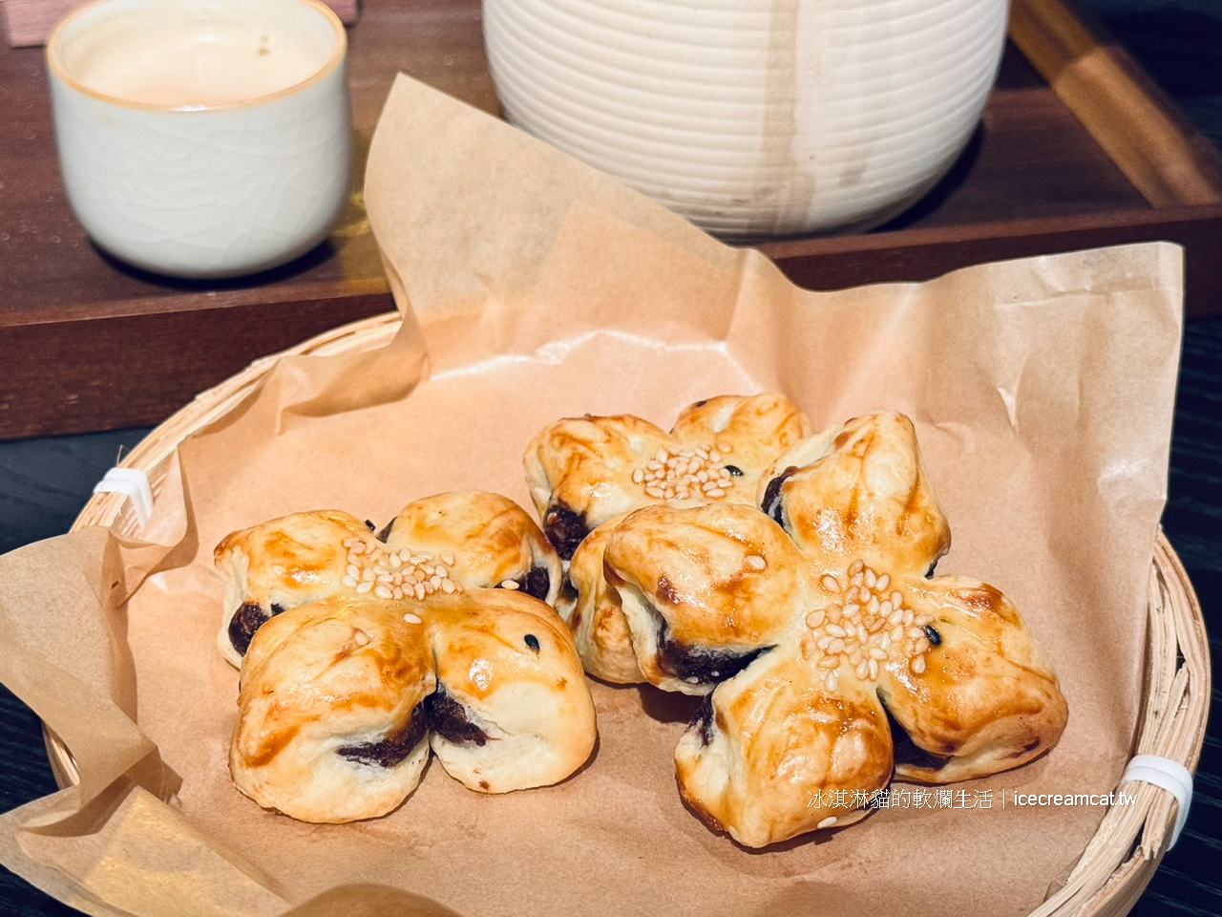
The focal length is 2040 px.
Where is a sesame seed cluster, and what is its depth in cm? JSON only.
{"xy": [865, 628], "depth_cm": 30.9}
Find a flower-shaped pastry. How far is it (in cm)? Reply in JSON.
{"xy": [829, 638], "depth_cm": 30.7}
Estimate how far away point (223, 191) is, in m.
0.37
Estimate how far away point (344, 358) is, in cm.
36.3
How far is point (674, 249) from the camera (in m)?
0.38
